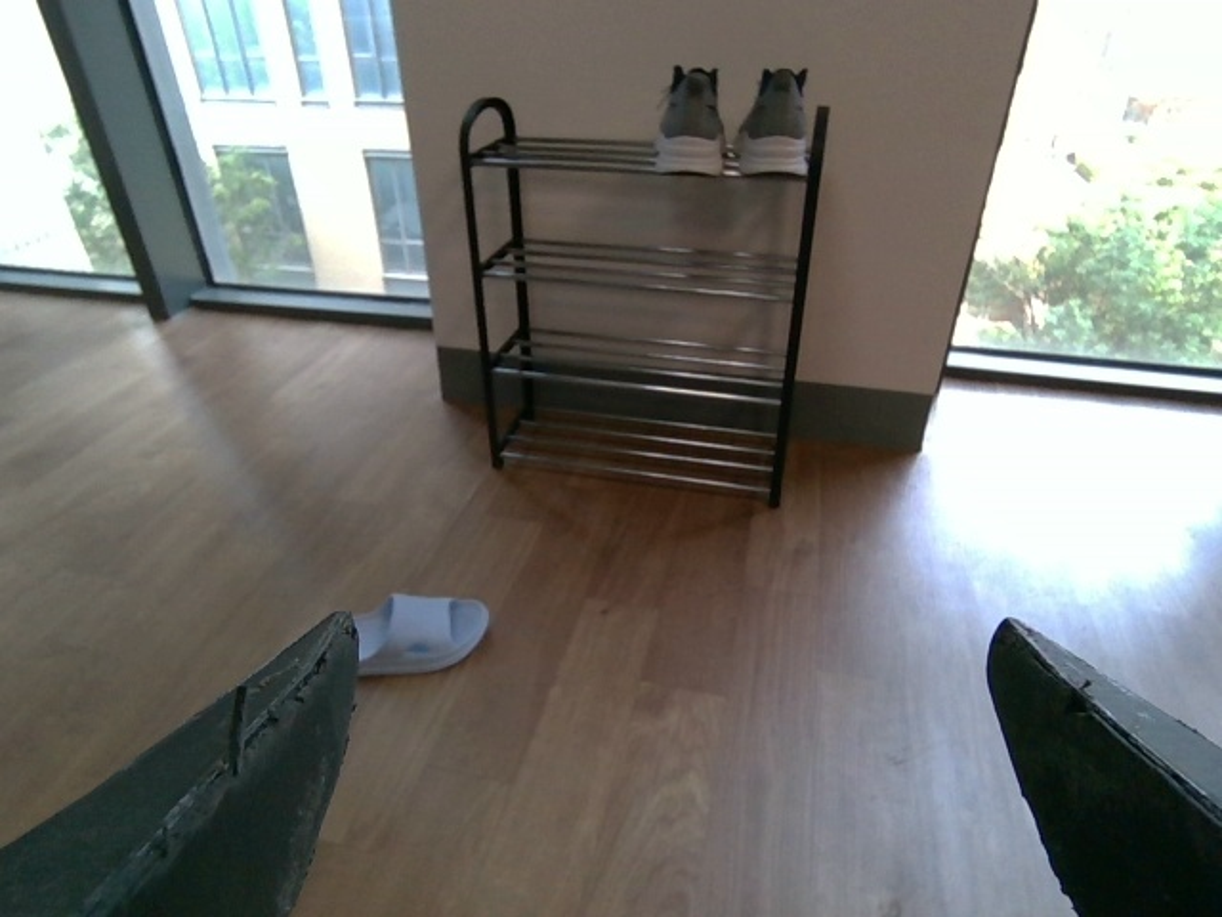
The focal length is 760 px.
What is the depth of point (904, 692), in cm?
83.3
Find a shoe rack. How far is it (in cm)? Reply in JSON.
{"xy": [642, 444], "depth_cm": 128.0}
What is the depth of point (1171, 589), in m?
0.98
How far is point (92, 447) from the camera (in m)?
1.26
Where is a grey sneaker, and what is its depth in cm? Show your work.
Location: (770, 144)
Endpoints: (743, 122), (804, 122)
Size in pixels = 804 − 743 = 61 px
Actual size ≈ 7.6 cm
Distance from the camera = focal length × actual size ÷ size in pixels = 760 × 7.6 ÷ 61 = 94.7 cm
